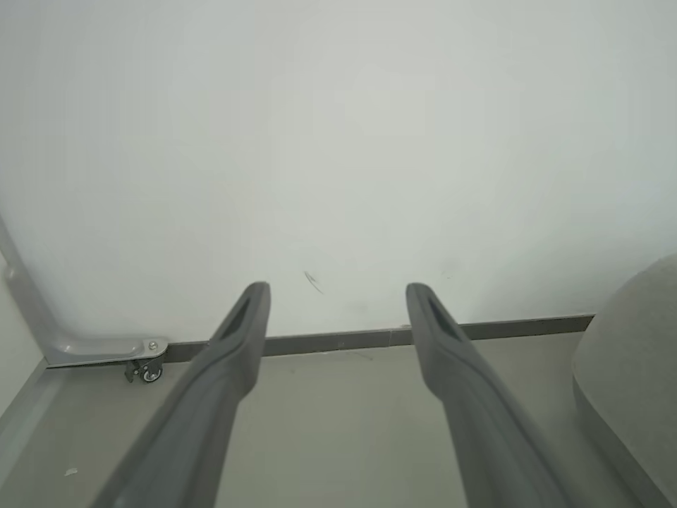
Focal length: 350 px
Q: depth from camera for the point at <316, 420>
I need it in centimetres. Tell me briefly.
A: Somewhere near 60.4 cm.
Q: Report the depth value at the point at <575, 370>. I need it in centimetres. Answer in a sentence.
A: It's 54.3 cm away.
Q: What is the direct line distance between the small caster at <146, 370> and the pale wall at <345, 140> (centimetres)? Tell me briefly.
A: About 56.5 cm.
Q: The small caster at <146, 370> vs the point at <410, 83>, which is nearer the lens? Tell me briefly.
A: The point at <410, 83>, it seems.
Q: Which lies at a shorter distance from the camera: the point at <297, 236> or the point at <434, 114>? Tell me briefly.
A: Looks like the point at <434, 114>.
